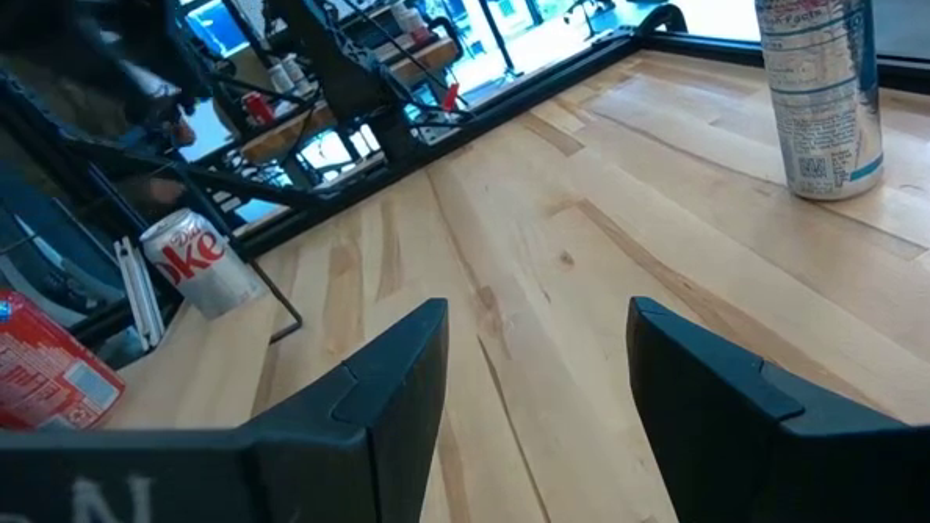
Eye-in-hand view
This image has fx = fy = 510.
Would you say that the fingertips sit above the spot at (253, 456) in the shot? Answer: yep
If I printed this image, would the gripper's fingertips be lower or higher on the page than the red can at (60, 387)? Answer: higher
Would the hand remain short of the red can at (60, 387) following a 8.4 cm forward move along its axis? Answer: yep
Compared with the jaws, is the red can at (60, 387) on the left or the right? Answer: left
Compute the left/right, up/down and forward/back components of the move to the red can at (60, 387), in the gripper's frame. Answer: 32.9 cm left, 17.0 cm down, 20.6 cm forward
